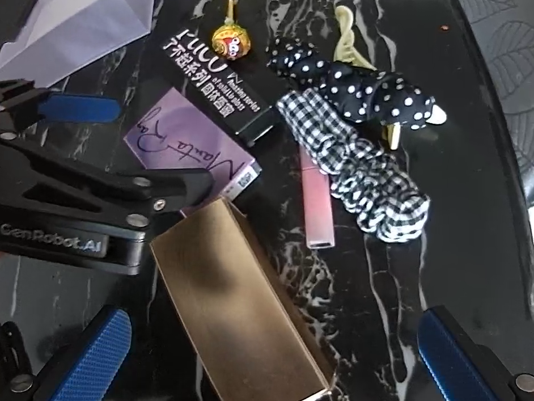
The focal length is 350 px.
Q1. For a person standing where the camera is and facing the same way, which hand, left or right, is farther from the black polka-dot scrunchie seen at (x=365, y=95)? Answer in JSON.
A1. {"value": "left"}

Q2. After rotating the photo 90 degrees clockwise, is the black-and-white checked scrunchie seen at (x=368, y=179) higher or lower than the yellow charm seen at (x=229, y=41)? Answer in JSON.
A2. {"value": "lower"}

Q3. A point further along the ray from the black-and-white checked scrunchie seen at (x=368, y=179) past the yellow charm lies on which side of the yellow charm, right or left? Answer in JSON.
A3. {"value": "left"}

